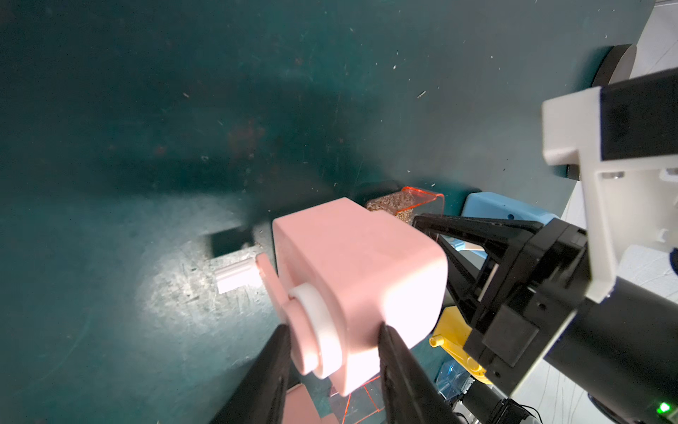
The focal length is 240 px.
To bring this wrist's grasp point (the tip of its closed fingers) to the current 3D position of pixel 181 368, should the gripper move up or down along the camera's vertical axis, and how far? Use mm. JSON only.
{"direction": "down", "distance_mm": 36}

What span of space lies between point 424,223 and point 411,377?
132 millimetres

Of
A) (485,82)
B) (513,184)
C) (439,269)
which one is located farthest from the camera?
(513,184)

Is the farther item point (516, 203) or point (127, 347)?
point (516, 203)

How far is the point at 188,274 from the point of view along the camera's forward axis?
0.394ft

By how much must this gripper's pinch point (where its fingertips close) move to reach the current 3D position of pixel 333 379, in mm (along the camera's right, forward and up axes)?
(-1, 1, -15)

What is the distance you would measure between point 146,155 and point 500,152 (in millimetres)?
311

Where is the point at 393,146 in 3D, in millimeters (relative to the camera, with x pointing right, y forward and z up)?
(41, 170, 41)

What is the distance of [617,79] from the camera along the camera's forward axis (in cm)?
35.6

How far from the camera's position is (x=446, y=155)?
0.210m

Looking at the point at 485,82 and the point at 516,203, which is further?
the point at 516,203

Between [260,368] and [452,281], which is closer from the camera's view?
[260,368]

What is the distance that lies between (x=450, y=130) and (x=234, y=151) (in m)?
0.173

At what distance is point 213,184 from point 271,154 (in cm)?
3.1

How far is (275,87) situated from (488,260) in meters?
0.157

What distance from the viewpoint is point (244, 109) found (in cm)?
10.9

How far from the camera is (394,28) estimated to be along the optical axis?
0.139 meters

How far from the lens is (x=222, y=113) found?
0.345 ft

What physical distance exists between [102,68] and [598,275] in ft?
0.657

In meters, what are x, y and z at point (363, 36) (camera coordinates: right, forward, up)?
(0.015, 0.130, 0.088)

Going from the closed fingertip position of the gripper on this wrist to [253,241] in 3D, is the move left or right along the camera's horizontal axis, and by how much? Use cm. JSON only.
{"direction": "left", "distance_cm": 4.7}

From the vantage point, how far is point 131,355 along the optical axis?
11.8cm

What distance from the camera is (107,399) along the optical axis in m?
0.119

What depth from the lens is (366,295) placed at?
8.2cm

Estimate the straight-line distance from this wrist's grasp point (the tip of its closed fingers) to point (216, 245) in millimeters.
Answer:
75

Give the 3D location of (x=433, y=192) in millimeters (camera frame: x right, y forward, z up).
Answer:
(88, 215, 13)

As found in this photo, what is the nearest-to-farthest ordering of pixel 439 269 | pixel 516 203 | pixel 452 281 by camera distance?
pixel 439 269 < pixel 452 281 < pixel 516 203
